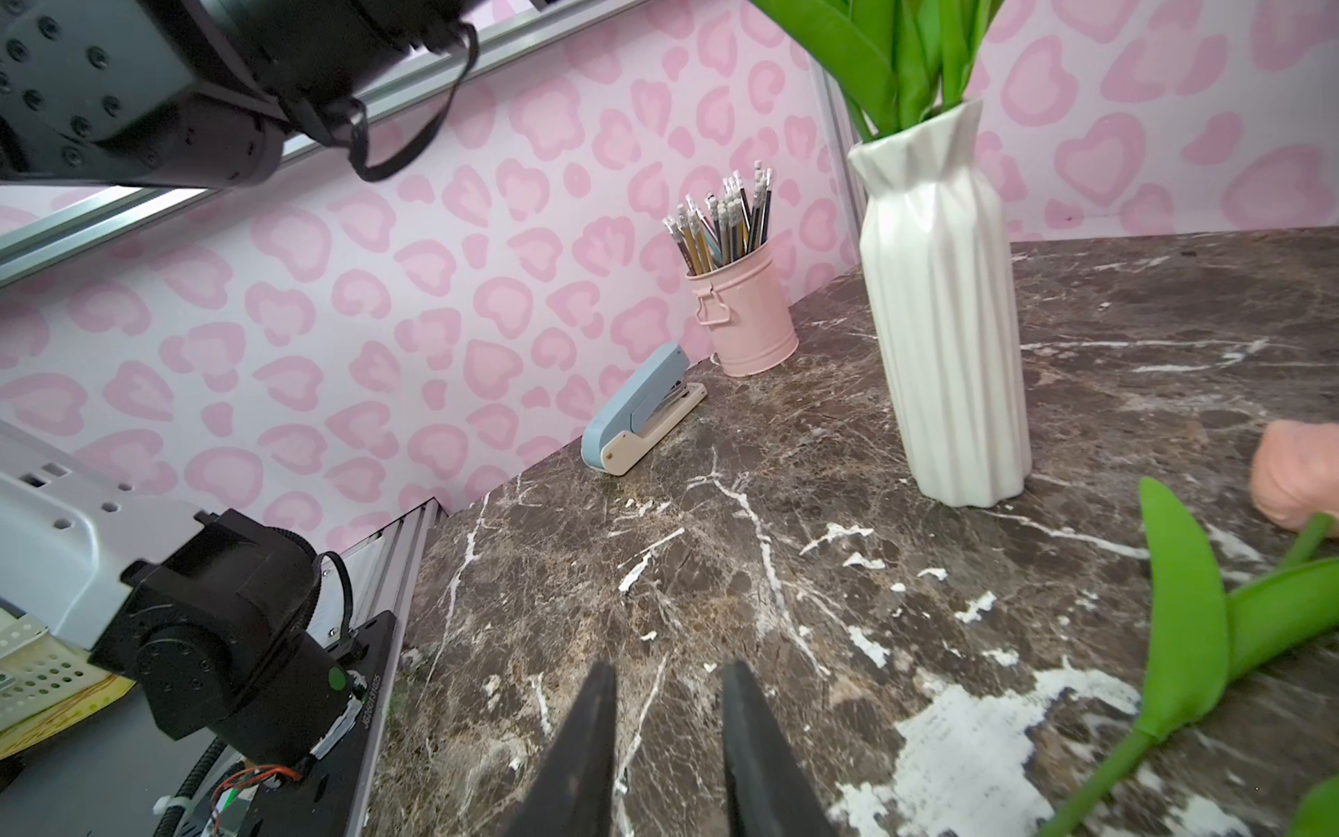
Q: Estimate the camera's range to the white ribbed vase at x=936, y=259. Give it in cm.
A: 19.8
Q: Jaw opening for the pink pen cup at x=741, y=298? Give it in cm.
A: 9.0
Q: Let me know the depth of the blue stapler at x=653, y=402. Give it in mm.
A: 473
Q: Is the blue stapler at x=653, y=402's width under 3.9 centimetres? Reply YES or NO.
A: NO
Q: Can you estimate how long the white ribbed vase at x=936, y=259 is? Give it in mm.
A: 178
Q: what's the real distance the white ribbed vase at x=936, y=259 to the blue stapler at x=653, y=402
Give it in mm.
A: 306
